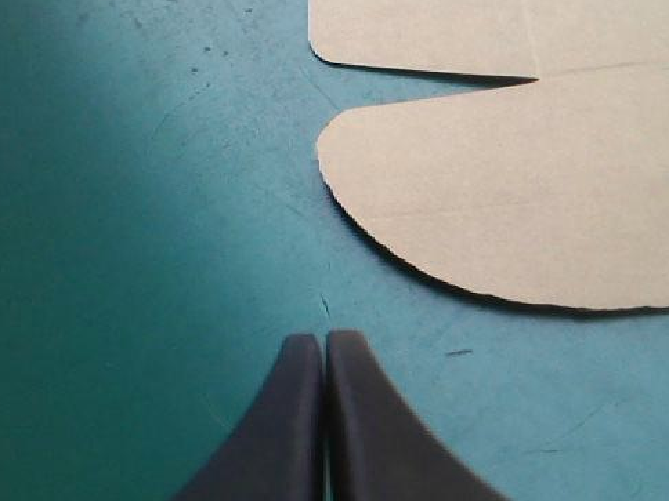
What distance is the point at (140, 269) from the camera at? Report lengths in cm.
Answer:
28.1 cm.
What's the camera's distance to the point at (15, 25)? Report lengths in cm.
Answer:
36.2 cm.
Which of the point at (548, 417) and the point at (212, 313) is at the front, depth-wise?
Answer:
The point at (548, 417).
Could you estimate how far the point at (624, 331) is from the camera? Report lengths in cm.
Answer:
23.9 cm.
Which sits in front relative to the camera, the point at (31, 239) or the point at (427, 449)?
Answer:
The point at (427, 449).
